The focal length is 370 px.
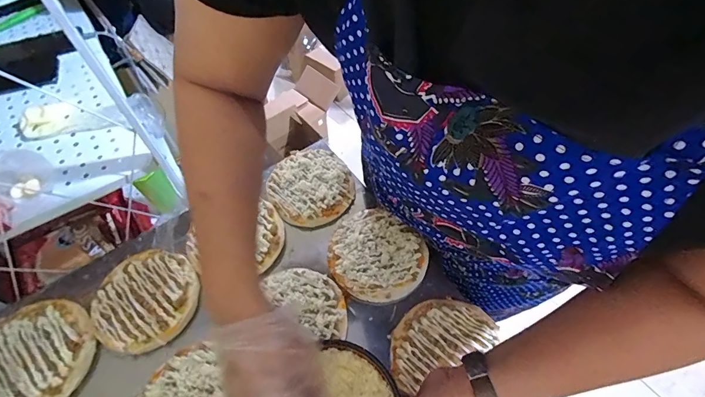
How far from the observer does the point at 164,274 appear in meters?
0.557

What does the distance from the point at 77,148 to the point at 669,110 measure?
27.56 inches

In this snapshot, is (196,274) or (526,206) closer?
(526,206)

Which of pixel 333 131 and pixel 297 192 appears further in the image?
pixel 333 131

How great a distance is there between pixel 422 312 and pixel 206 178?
1.139 ft

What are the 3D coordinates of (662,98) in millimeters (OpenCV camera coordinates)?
(113, -37, 136)

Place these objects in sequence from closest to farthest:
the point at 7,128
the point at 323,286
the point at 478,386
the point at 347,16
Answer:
1. the point at 347,16
2. the point at 478,386
3. the point at 323,286
4. the point at 7,128

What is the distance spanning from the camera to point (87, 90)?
2.161 ft

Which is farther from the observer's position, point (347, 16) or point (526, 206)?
point (347, 16)

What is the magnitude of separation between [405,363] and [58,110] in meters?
0.678

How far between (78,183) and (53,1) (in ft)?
0.856

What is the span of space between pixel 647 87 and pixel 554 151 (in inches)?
1.91

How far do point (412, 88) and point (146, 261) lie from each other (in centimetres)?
53.1

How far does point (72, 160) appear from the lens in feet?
1.843

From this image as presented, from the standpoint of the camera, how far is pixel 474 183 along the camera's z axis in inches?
8.61

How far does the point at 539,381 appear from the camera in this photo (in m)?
0.308

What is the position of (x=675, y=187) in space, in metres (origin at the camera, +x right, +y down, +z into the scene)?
(0.156, -0.005, 0.179)

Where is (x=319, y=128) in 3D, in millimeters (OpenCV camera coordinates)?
(-139, -297, 1579)

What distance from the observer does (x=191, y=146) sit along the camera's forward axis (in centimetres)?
31.9

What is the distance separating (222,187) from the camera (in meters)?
0.331

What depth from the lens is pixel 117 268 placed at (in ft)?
1.837

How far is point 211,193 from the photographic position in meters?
0.324

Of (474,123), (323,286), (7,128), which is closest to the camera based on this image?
(474,123)
